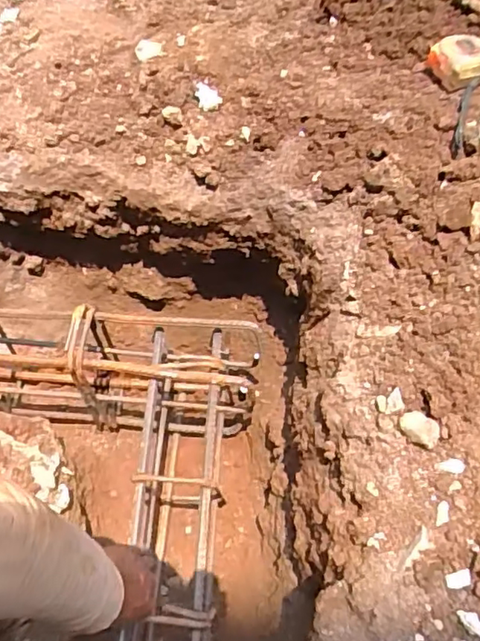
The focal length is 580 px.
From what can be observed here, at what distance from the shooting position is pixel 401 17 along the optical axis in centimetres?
86.4

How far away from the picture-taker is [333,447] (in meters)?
0.621

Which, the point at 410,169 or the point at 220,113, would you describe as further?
the point at 220,113

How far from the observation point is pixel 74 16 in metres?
1.010

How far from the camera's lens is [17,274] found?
3.359 ft

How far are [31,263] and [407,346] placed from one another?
2.228 feet

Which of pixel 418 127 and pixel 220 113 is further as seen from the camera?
pixel 220 113

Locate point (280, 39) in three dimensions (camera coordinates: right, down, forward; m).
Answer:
(0.064, -0.442, 0.919)

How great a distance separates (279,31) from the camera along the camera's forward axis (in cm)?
93.0

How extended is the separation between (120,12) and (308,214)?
1.788 feet

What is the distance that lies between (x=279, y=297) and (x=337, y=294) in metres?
0.307

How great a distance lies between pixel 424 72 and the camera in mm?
813

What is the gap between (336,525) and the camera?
58.8cm

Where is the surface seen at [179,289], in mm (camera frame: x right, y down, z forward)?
(-104, -54, 1005)

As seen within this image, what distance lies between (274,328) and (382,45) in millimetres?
471

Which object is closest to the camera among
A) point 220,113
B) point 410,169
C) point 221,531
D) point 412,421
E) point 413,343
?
point 412,421

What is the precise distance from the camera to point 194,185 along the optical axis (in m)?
0.836

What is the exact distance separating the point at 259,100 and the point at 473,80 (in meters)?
0.290

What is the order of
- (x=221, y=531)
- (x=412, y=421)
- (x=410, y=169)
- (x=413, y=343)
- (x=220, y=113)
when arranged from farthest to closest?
(x=221, y=531) → (x=220, y=113) → (x=410, y=169) → (x=413, y=343) → (x=412, y=421)

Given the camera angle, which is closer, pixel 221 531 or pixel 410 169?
pixel 410 169

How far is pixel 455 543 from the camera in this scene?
51.1 centimetres

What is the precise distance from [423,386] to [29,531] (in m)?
0.388

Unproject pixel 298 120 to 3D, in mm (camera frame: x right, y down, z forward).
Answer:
(83, -281, 821)
